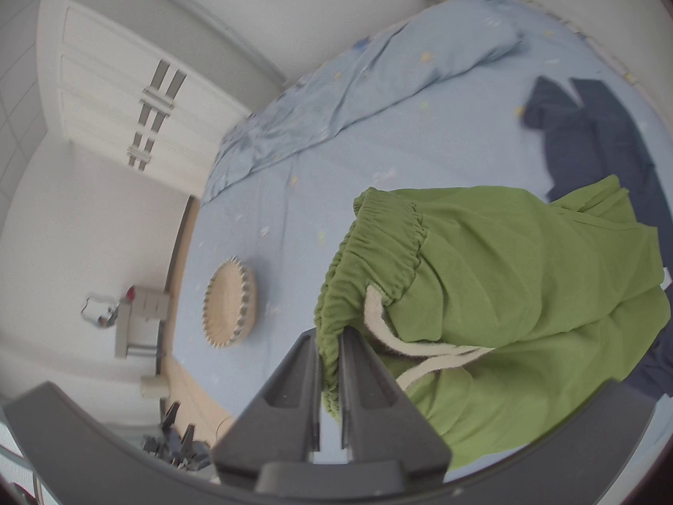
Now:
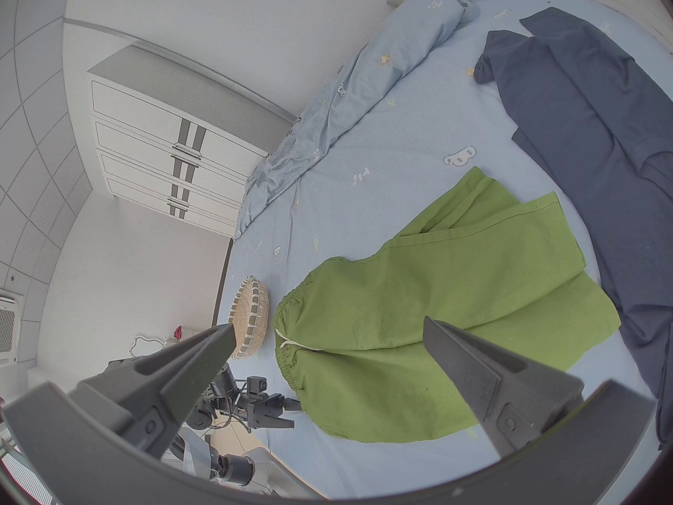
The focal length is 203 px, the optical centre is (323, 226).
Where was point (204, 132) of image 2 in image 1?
[182, 78]
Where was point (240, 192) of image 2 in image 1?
[211, 149]
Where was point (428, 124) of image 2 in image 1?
[465, 146]
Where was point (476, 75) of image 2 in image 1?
[525, 117]
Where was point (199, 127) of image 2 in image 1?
[178, 72]
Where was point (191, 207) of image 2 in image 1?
[153, 159]
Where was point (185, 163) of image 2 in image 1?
[154, 110]
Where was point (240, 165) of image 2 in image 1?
[216, 120]
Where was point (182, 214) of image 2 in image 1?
[141, 166]
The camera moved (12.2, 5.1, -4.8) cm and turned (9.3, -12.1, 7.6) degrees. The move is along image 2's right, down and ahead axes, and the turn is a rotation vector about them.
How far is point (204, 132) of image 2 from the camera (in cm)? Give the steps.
Same point in image 1: (182, 78)
Lens distortion: too large to triangulate
Depth ~ 118.4 cm
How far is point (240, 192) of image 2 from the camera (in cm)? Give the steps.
Same point in image 1: (211, 149)
Lens distortion: too large to triangulate
Depth ~ 173.8 cm
